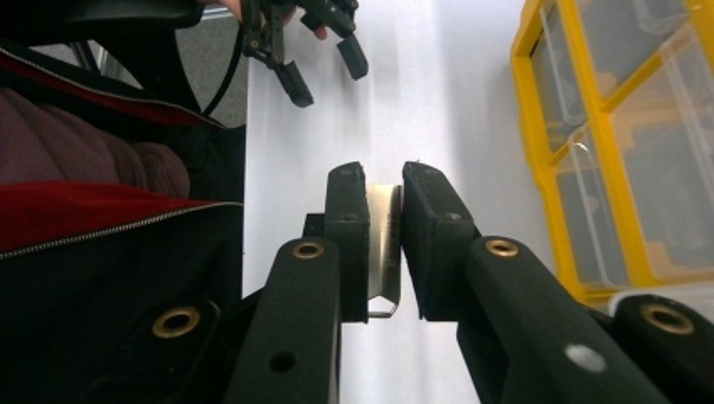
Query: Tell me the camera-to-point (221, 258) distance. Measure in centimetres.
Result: Around 37.6 cm
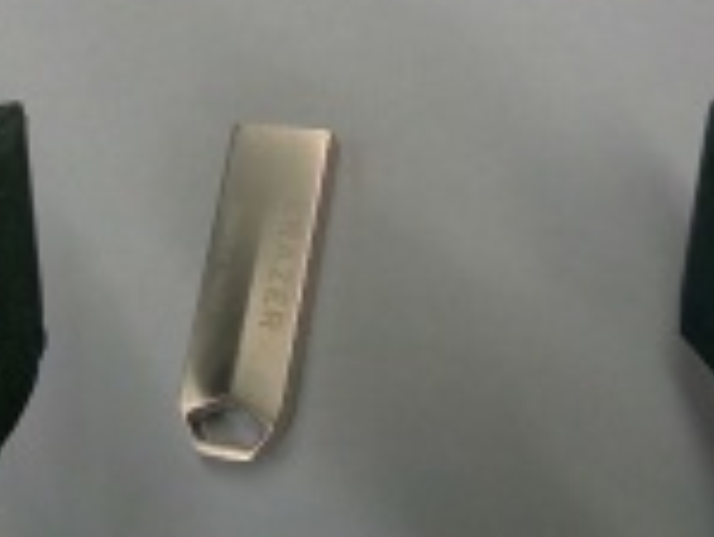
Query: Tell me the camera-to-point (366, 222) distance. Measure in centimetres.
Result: Around 11.7 cm
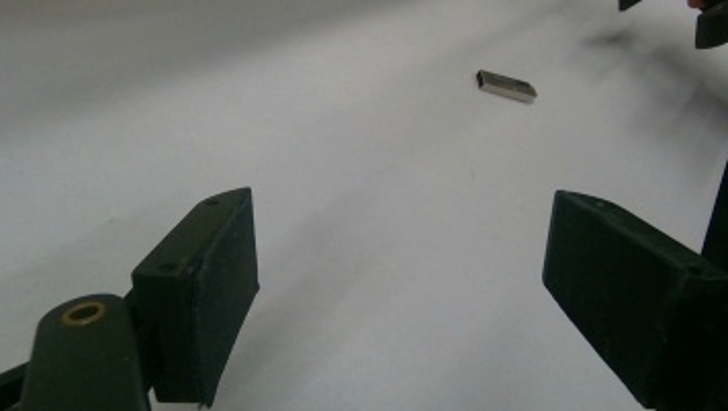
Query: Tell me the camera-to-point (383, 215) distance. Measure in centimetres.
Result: Around 17.7 cm
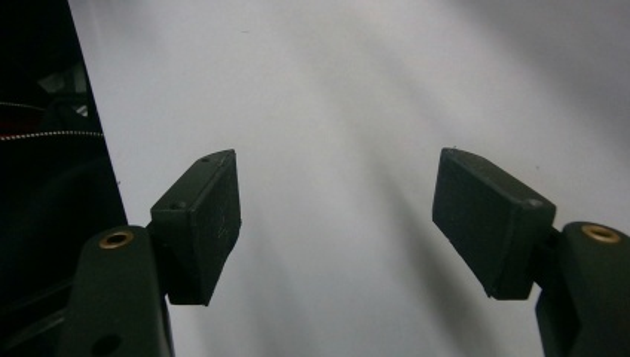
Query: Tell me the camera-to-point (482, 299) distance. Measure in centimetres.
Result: Around 11.9 cm
